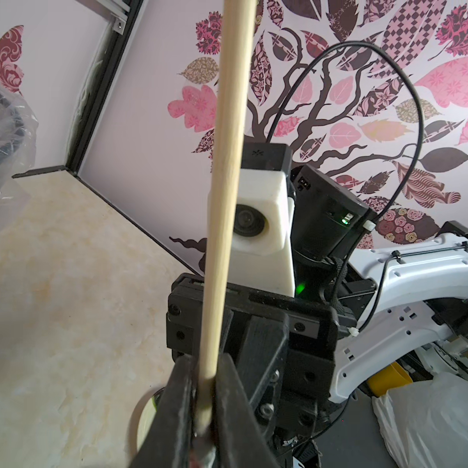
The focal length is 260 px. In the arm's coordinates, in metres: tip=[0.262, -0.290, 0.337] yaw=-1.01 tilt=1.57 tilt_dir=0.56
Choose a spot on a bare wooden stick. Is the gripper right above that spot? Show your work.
Bare wooden stick: at (238, 26)
Where the gripper would land: below the picture
Offset right in the picture ≈ -0.043 m
Offset up in the picture ≈ -0.001 m
Picture right, in the arm's axes = (cos(yaw), sin(yaw)) = (cos(-1.01), sin(-1.01)) = (0.532, -0.847)
Picture up, in the arm's axes = (-sin(yaw), cos(yaw)) = (0.847, 0.532)
Move = offset right × picture right + offset up × picture up = -0.043 × (0.532, -0.847) + (-0.001) × (0.847, 0.532) = (-0.024, 0.036) m
New position = tip + move = (0.262, -0.290) + (-0.024, 0.036) = (0.238, -0.254) m
Length of the move = √((-0.024)² + 0.036²) = 0.043 m
Lined up (within 0.02 m)? 0.043 ≥ 0.02, so no
